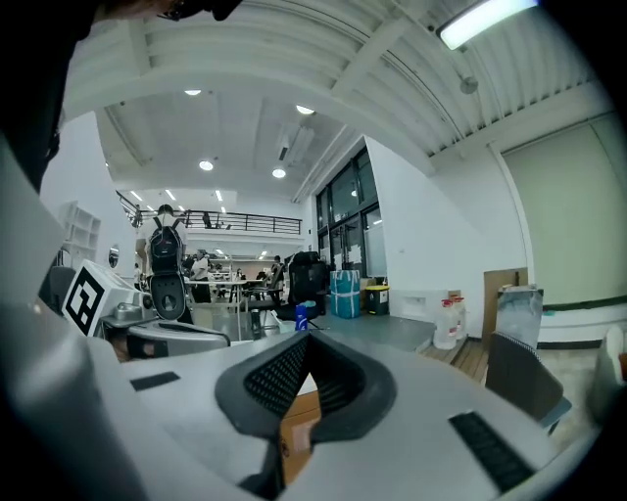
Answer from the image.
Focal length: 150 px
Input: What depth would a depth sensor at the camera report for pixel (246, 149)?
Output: Approximately 3.93 m
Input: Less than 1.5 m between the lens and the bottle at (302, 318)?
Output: Yes
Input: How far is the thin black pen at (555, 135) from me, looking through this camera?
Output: Not in view
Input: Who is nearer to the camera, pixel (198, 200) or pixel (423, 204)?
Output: Pixel (423, 204)
